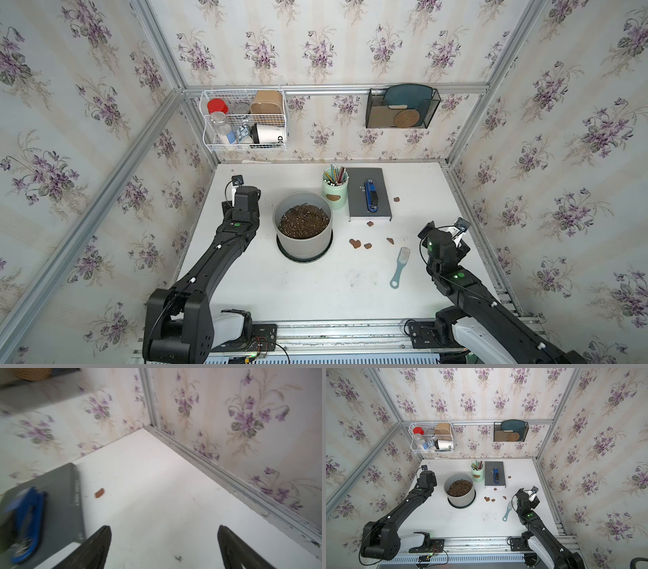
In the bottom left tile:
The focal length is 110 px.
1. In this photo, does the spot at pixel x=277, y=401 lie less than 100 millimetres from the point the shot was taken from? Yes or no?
no
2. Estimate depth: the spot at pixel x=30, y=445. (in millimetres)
399
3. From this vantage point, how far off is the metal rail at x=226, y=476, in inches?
13.1
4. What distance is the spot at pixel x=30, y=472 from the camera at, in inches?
17.0
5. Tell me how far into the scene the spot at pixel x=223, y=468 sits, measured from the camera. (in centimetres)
35.5
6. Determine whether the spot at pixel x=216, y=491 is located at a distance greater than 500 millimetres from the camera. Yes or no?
no
